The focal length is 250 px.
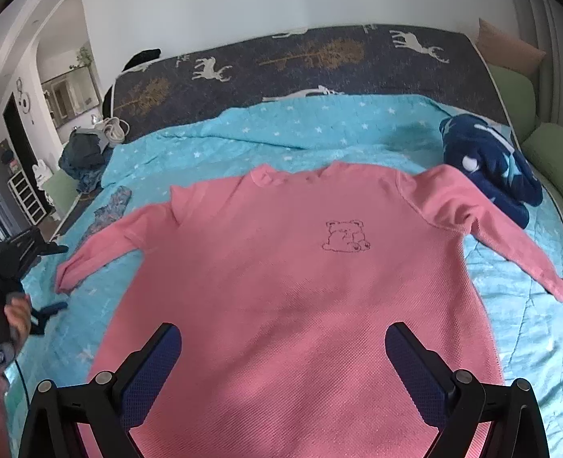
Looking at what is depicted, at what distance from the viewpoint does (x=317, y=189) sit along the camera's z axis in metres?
0.345

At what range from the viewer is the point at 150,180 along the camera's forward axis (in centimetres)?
65.2

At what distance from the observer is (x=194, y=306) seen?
217 mm

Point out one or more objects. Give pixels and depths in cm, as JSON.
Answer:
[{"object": "pink shirt", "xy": [303, 292], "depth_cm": 20.9}, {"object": "bed", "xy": [322, 131], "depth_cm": 68.7}]

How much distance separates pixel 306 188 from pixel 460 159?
0.817ft

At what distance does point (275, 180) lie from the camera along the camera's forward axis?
0.385 m

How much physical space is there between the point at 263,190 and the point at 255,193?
0.013m

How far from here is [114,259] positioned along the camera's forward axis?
0.327 m

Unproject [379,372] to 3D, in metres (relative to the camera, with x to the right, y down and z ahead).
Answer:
(0.068, 0.097, 0.141)

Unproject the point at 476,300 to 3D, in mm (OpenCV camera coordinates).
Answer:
(168, 56, 158)

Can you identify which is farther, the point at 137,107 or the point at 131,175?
the point at 137,107

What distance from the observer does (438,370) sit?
61 millimetres

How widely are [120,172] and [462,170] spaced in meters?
1.133

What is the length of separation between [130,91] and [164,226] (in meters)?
1.251

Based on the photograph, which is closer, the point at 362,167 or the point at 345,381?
the point at 345,381

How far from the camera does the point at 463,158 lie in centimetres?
29.5

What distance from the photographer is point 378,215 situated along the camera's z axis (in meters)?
0.277
